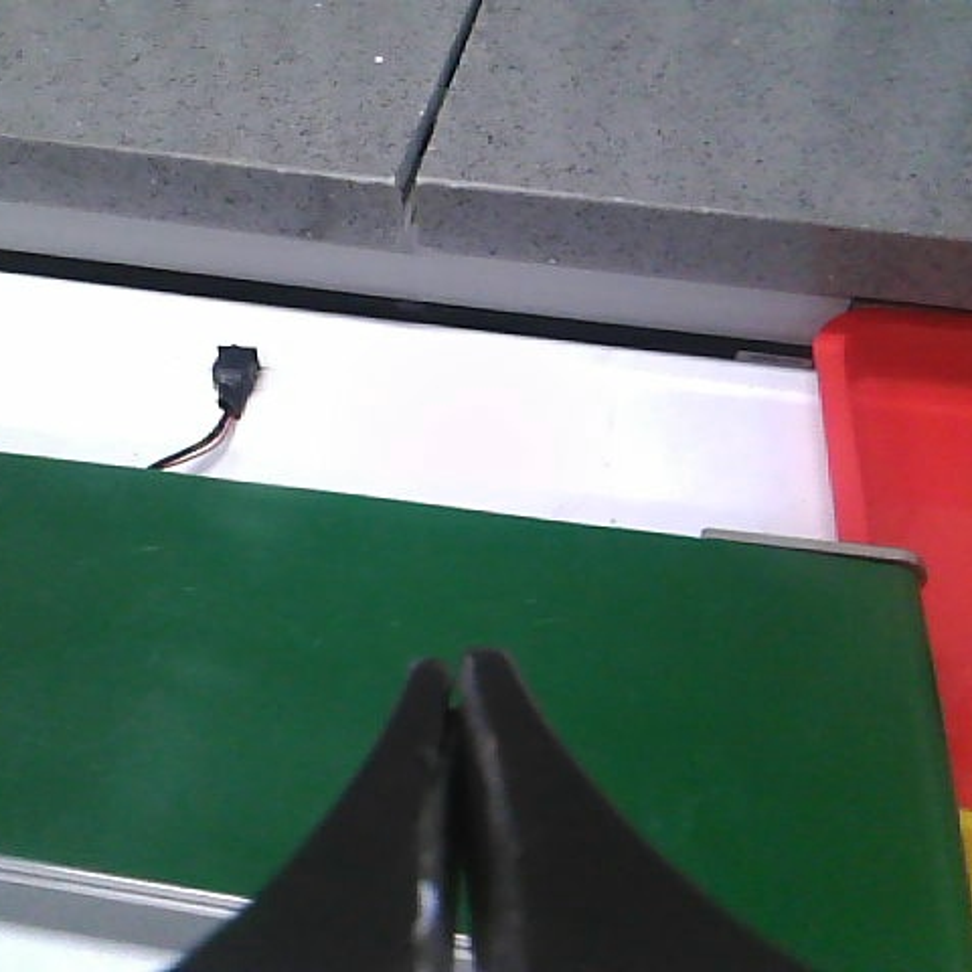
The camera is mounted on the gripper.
Input: how far away is the red tray at (960, 466) from the camera in this shot
Tell me briefly.
Output: The red tray at (960, 466) is at a depth of 47.6 cm.
Input: Is the red tray at (960, 466) sitting left or right of the fingertips? Tell me briefly.
Output: Measured against the claw, the red tray at (960, 466) lies right.
